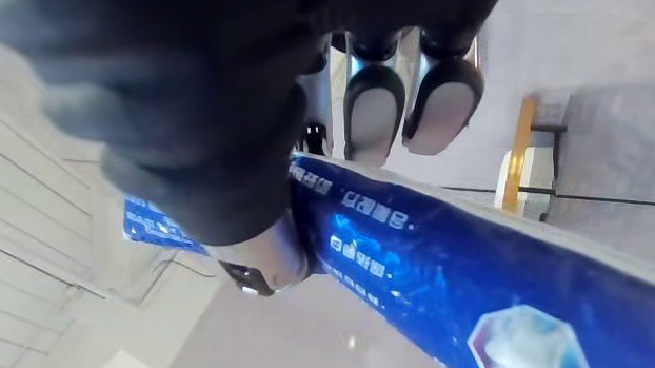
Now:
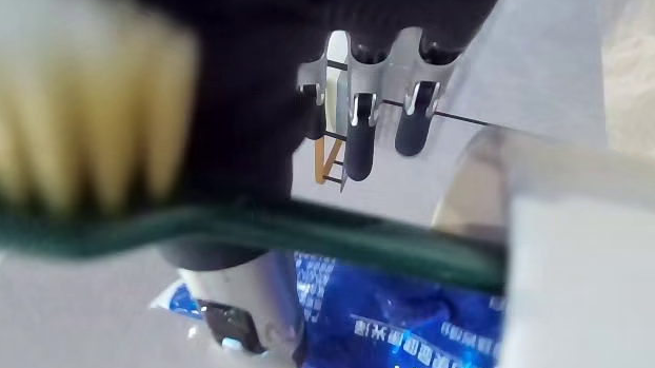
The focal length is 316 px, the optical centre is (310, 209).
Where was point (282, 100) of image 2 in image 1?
on the gripper
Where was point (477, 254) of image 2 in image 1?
moved
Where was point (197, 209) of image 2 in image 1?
moved
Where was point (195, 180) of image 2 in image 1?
moved
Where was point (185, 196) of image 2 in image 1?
moved
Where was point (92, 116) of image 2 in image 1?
out of view
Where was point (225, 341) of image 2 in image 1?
on the gripper
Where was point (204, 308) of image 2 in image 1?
on the gripper
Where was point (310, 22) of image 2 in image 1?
on the gripper
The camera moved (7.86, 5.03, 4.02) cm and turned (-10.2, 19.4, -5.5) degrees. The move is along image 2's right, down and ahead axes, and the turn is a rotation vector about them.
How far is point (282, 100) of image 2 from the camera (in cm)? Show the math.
In image 1: it moves with the camera, so can't triangulate
Estimated depth ≈ 5.6 cm
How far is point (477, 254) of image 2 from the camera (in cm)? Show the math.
In image 1: it moved, so can't triangulate
Estimated depth ≈ 8.1 cm
